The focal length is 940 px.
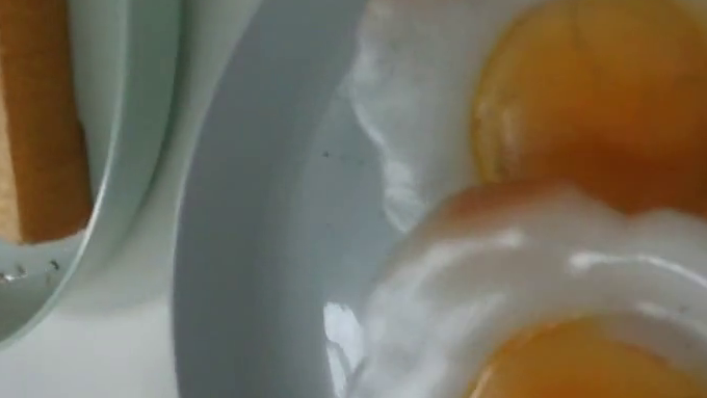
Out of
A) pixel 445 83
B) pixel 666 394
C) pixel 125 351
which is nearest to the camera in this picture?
pixel 666 394

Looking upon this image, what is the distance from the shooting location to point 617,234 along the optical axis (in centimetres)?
11.9

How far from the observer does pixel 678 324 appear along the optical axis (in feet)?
0.383

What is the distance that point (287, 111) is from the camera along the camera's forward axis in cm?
16.6

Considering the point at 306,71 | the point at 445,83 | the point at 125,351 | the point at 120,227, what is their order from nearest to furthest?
the point at 445,83, the point at 306,71, the point at 120,227, the point at 125,351

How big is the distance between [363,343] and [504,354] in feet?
0.073

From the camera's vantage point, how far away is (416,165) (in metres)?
0.145

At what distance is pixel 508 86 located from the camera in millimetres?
134

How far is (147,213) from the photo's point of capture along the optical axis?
0.685 feet

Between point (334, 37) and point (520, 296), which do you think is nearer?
point (520, 296)

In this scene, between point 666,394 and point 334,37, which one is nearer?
point 666,394

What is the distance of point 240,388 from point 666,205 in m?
0.096

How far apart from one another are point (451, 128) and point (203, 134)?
1.80 inches

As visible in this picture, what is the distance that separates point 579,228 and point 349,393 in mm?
44

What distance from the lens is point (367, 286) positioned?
0.564 feet

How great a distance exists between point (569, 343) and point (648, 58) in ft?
0.128

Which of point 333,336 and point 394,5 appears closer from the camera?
point 394,5

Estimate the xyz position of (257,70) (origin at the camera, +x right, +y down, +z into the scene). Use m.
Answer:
(-0.015, -0.021, 0.159)

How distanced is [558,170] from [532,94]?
0.038ft

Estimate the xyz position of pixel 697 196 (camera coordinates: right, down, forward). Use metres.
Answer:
(0.045, 0.000, 0.122)

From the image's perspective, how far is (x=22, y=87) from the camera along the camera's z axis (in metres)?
0.199

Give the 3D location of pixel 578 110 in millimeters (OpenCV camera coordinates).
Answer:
(30, -12, 127)

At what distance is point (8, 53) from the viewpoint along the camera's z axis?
19.7 cm
